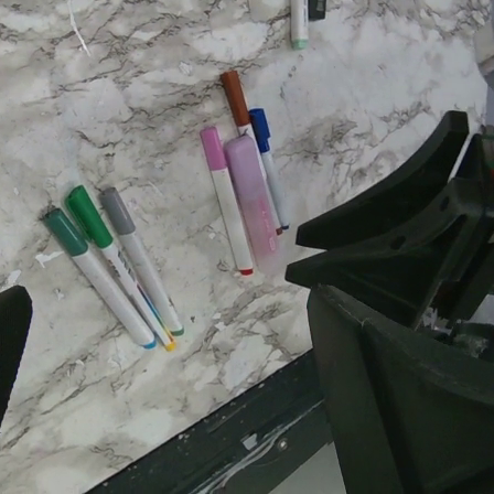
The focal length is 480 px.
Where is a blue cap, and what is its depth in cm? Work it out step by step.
Position in the image: (257, 114)
Endpoints: (255, 108), (267, 151)
Size in pixels = sqrt((267 - 255)^2 + (151 - 108)^2) = 45 px
Real size ≈ 3.5 cm
Depth = focal length * real size / size in pixels = 480 * 3.5 / 45 = 37.3 cm
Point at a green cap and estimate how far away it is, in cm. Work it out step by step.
Position in the image: (78, 201)
Endpoints: (71, 190), (105, 247)
Size in pixels = sqrt((105 - 71)^2 + (247 - 190)^2) = 66 px
Real size ≈ 4.2 cm
Depth = focal length * real size / size in pixels = 480 * 4.2 / 66 = 30.5 cm
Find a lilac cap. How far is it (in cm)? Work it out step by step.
Position in the image: (215, 154)
Endpoints: (207, 127), (219, 169)
Size in pixels = sqrt((219 - 207)^2 + (169 - 127)^2) = 44 px
Real size ≈ 3.2 cm
Depth = focal length * real size / size in pixels = 480 * 3.2 / 44 = 34.9 cm
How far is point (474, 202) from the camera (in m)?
0.208
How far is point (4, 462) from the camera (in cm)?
29.6
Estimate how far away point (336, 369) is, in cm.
12.2
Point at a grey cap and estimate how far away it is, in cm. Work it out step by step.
Position in the image: (110, 201)
Endpoints: (105, 188), (128, 234)
Size in pixels = sqrt((128 - 105)^2 + (234 - 188)^2) = 51 px
Real size ≈ 3.3 cm
Depth = focal length * real size / size in pixels = 480 * 3.3 / 51 = 31.1 cm
